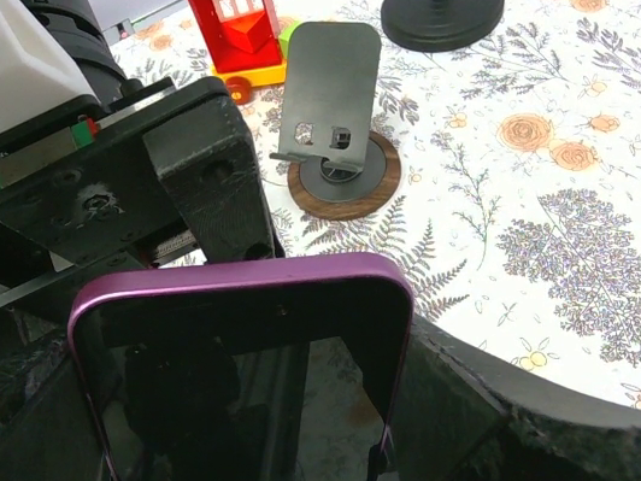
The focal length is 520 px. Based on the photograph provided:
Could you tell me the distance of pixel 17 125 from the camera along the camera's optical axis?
0.355 ft

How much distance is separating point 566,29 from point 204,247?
473 mm

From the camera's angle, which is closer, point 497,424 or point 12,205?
point 497,424

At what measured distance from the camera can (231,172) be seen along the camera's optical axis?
115 millimetres

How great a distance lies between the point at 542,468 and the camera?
0.067m

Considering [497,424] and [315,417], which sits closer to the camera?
[497,424]

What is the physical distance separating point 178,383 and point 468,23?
0.477m

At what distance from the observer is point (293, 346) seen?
10.7 centimetres

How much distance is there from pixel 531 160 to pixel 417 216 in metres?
0.098

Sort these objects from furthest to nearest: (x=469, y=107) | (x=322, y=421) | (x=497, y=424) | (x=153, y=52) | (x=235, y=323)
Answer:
(x=153, y=52)
(x=469, y=107)
(x=322, y=421)
(x=235, y=323)
(x=497, y=424)

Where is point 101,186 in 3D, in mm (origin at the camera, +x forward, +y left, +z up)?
(117, 51, 13)

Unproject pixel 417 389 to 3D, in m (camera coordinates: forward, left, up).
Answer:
(0.115, -0.020, -0.032)

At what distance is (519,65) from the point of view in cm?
47.8

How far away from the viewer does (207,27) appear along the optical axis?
0.463 metres

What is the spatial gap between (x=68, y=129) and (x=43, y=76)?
1.4cm

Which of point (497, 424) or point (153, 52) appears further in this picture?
point (153, 52)

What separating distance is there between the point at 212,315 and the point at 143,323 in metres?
0.013

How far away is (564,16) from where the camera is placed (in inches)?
19.63

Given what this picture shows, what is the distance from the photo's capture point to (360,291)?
0.102m

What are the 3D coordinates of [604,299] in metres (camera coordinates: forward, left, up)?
(0.362, -0.182, -0.038)

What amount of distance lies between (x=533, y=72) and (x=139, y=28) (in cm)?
45.9

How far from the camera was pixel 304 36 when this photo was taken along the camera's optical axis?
1.217 ft

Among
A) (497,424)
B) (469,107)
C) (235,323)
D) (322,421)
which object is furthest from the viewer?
(469,107)
